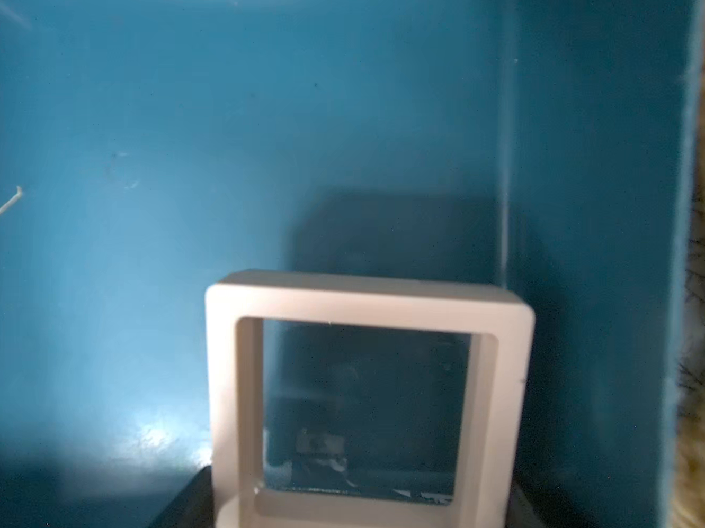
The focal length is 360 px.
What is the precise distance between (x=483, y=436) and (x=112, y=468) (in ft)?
0.40

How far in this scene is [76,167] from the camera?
0.12m

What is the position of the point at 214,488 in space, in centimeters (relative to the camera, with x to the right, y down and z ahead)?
(-3.1, 4.8, 7.9)

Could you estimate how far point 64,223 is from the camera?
118 millimetres

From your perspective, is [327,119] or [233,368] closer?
[233,368]

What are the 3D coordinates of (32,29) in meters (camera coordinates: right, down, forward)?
(-0.102, -0.069, 0.117)

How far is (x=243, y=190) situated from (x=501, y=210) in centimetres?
8.4

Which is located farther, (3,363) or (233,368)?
(3,363)

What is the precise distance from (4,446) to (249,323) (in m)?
0.11

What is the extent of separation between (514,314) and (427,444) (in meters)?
0.07

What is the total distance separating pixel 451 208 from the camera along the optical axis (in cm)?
11.8

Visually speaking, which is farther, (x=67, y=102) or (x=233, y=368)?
(x=67, y=102)

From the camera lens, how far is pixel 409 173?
0.386 feet

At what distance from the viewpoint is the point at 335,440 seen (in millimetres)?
117

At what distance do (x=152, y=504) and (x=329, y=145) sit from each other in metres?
0.13

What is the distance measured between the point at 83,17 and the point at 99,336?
96 millimetres

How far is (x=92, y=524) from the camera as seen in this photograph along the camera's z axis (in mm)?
119

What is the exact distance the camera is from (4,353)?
0.12 metres

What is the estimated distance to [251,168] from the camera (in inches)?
4.62

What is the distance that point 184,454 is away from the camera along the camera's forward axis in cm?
11.8

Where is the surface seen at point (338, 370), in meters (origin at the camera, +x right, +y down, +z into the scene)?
(-0.005, 0.033, 0.117)
